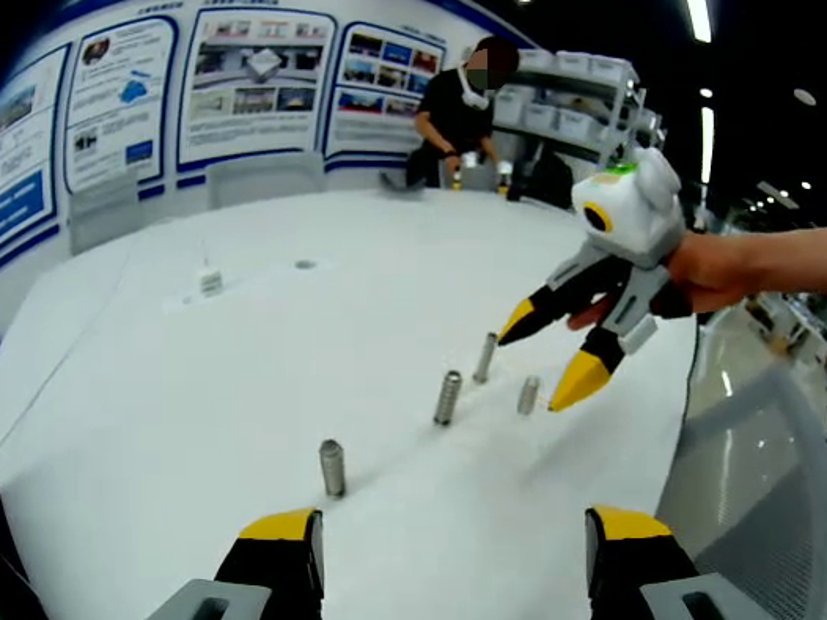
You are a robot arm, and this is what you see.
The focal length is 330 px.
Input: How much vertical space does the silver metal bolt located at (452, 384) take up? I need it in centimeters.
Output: Its top is 5.7 cm up.
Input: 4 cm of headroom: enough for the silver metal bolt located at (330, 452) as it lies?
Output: no
